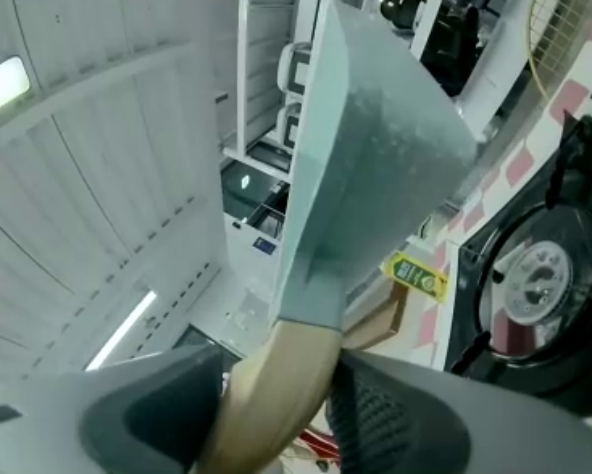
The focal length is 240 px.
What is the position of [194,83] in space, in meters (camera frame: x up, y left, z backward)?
(1.435, 0.929, -1.915)

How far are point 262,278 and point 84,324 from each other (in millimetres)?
2984

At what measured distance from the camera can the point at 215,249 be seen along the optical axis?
416.9 centimetres

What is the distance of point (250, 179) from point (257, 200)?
70.3 centimetres

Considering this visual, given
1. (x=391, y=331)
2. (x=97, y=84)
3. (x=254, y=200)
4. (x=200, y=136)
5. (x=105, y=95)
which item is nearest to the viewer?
(x=97, y=84)

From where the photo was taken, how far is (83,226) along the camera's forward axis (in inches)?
66.12

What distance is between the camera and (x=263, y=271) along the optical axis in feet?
15.068

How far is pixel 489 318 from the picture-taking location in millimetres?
267

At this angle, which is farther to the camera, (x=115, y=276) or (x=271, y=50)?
(x=115, y=276)

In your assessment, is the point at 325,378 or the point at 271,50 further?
the point at 271,50

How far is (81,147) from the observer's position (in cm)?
137.4

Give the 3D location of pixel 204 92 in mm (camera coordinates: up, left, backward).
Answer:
(1391, 870, -2031)

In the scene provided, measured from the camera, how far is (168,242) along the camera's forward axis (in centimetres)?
267.8

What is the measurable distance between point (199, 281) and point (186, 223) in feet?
5.556

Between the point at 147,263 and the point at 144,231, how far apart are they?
1.214ft

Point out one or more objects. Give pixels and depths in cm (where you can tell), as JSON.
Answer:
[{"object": "burner", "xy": [537, 281]}, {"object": "handle", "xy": [258, 428], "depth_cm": 7.0}, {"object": "pan", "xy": [371, 162]}]

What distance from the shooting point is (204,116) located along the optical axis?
7.319 feet

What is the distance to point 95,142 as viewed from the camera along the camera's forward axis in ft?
4.842
